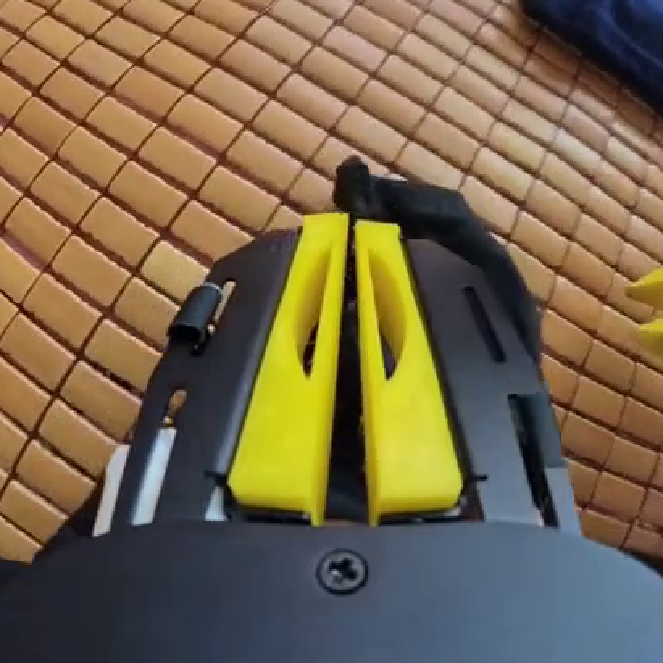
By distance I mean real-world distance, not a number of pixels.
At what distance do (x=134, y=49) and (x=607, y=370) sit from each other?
1.160ft

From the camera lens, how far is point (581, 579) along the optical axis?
0.168 feet

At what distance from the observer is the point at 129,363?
216 millimetres

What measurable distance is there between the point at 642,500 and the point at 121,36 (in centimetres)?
44.8

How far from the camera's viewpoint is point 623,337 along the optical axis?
0.261m

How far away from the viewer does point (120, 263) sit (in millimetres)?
218

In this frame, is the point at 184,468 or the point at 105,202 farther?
the point at 105,202

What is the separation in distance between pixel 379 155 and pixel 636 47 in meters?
0.222

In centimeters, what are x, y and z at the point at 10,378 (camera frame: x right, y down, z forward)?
(-16.3, 3.2, 20.5)

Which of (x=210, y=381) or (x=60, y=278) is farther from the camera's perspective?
(x=60, y=278)

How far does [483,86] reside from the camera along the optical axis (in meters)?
0.258

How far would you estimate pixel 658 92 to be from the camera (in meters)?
0.261

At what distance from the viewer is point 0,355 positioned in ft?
0.671

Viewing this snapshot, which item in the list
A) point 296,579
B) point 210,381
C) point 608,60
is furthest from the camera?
point 608,60

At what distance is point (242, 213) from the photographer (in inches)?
9.03

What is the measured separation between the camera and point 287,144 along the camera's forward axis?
0.235 metres

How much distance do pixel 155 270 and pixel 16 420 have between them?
0.108 m

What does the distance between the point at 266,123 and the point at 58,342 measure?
16.2 centimetres

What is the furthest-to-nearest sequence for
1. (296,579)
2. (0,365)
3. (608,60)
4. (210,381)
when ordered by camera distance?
(608,60), (0,365), (210,381), (296,579)

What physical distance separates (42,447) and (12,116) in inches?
7.26

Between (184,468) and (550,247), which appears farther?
(550,247)

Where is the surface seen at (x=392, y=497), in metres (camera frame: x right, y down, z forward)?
(0.009, 0.026, 0.068)

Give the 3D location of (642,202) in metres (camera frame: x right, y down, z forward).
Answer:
(0.226, -0.082, 0.272)
